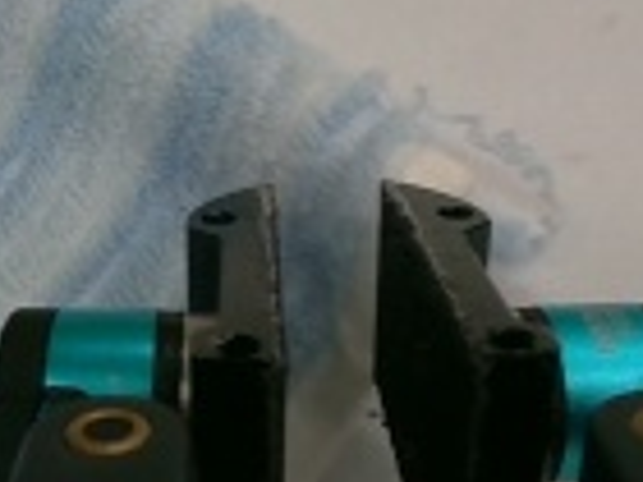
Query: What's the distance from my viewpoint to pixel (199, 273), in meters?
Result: Roughly 0.09 m
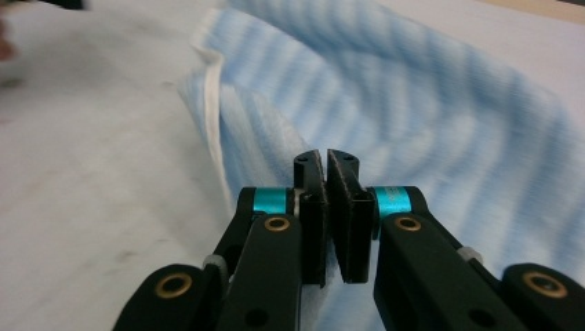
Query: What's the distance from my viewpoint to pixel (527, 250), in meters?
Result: Roughly 0.14 m
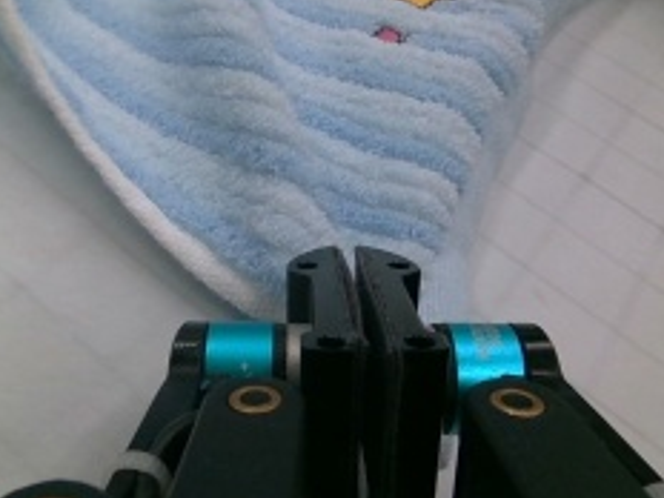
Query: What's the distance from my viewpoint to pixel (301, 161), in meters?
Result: Roughly 0.12 m
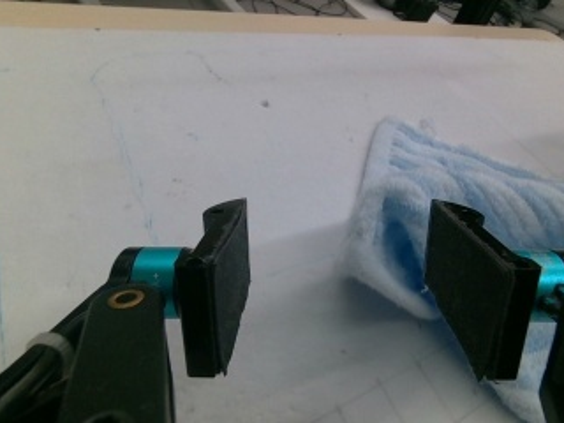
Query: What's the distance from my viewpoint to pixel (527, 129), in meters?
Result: Roughly 0.31 m
